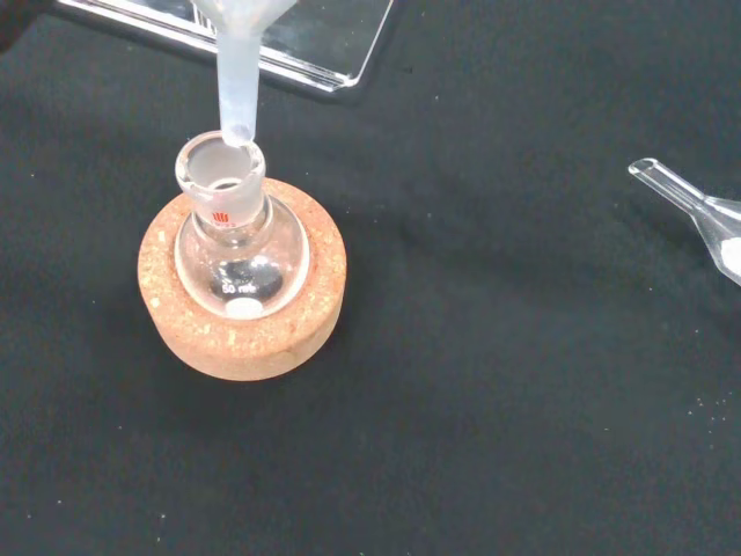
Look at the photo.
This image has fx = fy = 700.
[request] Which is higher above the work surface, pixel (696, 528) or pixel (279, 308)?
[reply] Pixel (279, 308)
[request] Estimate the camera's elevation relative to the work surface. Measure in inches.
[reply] 10.8 inches
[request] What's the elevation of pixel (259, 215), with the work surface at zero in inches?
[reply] 2.7 inches
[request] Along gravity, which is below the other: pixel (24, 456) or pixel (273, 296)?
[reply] Pixel (24, 456)
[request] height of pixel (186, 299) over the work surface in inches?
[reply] 1.2 inches
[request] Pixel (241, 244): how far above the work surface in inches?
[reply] 2.3 inches
